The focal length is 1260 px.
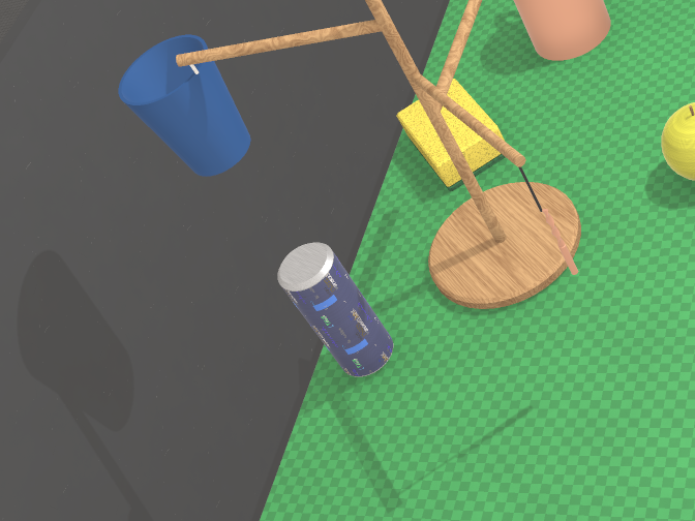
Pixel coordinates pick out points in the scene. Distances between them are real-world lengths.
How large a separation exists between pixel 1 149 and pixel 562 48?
569 millimetres

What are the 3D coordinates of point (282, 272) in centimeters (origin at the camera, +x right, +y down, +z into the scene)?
(-5.5, 1.0, 107.6)

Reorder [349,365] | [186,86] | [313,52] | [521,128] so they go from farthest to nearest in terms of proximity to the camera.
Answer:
[313,52] > [521,128] > [349,365] > [186,86]

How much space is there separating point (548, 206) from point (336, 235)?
59.5 centimetres

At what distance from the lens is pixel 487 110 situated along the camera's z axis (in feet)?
4.315

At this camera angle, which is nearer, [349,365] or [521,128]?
[349,365]

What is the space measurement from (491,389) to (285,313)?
57.2cm

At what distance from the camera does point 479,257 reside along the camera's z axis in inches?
45.60

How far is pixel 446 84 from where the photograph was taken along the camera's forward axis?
1057 mm

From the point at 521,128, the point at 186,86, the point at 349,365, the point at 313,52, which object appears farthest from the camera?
the point at 313,52

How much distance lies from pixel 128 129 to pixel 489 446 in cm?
56.5

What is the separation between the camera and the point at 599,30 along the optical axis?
129.9 centimetres

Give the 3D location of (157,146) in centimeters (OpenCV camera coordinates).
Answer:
(-21.0, -12.6, 140.4)

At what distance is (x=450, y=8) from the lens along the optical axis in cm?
146.6

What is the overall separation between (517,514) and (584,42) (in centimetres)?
54.2

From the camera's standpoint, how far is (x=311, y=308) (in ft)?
3.525

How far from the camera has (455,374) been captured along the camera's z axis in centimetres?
109.8

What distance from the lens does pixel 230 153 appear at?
109.9 cm

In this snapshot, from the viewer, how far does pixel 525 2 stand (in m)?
1.273

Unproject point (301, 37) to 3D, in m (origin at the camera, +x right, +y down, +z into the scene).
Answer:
(-0.036, -0.177, 1.004)

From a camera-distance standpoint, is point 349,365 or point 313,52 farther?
point 313,52

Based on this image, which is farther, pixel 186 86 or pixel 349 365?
pixel 349 365

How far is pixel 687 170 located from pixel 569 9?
0.260 m
